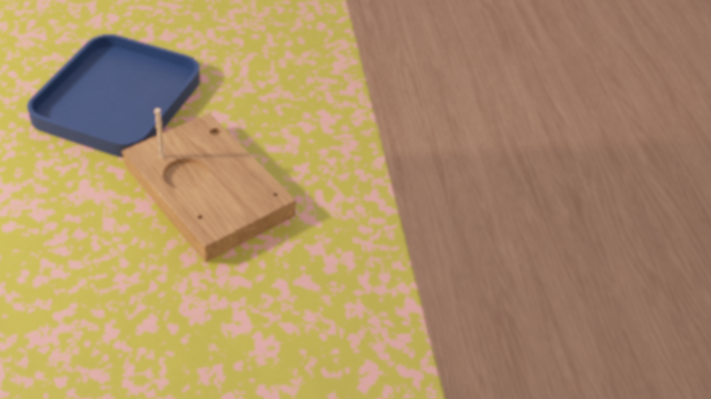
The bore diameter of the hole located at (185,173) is 4.5 cm.
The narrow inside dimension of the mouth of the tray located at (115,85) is 13.4 cm.
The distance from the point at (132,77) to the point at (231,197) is 23.9 cm.
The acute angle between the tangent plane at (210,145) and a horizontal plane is 1 degree.
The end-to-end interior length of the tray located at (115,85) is 15.4 cm.
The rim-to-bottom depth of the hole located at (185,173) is 0.7 cm.
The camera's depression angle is 46 degrees.
